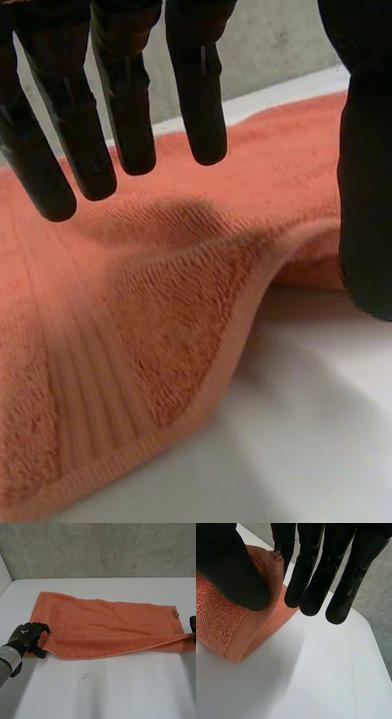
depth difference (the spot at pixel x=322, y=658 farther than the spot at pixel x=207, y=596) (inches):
5.3
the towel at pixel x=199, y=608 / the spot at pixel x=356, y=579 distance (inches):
5.0
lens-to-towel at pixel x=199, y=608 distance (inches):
5.2
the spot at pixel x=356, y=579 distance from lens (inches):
4.5
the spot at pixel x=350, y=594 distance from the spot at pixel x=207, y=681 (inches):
5.3
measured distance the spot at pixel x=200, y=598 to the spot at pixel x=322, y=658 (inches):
7.8
